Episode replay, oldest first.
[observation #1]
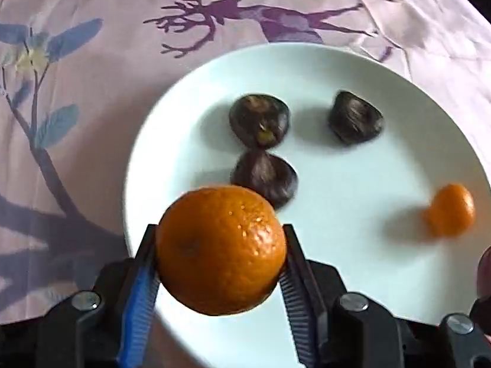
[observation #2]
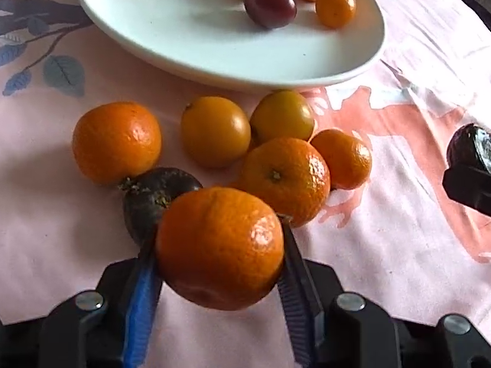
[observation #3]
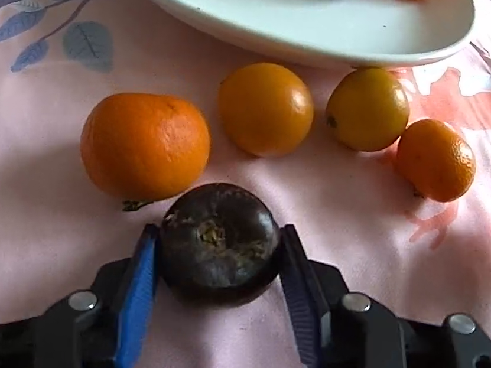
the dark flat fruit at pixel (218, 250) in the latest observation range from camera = 0.106 m
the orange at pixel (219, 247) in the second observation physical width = 0.037 m
